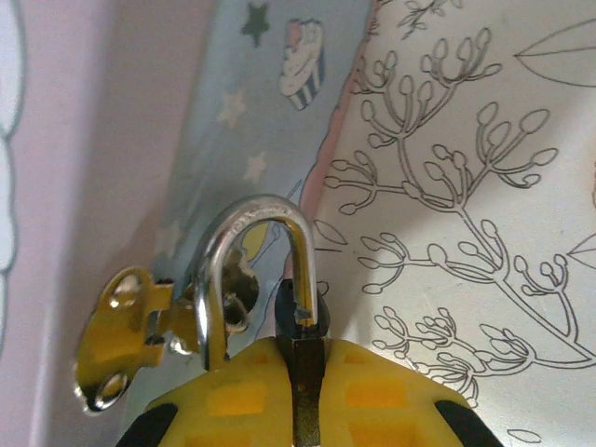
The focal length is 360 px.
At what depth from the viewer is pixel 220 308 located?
0.071m

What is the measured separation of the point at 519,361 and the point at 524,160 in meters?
0.048

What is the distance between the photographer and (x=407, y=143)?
0.094 m

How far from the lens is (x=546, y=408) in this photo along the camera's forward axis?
8.5 centimetres

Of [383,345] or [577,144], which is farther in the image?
[383,345]

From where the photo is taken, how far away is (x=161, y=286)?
67mm

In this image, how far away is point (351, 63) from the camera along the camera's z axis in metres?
0.094

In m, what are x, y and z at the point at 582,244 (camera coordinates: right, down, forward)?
(0.062, 0.005, 0.079)

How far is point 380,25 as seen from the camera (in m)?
0.094

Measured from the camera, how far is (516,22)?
8.1 cm

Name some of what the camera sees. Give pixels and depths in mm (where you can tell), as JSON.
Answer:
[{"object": "padlock", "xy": [299, 321], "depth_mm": 85}, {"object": "pale blue cartoon tin", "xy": [191, 121]}]

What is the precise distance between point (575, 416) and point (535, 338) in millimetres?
19

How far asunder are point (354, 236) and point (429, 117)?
3.6 centimetres

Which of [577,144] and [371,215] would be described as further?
[371,215]

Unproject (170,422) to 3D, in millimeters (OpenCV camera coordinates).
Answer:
(-21, 32, 58)

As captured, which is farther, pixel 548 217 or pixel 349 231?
pixel 349 231

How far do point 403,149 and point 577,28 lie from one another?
4.3 centimetres

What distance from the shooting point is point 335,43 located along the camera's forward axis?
0.086 metres
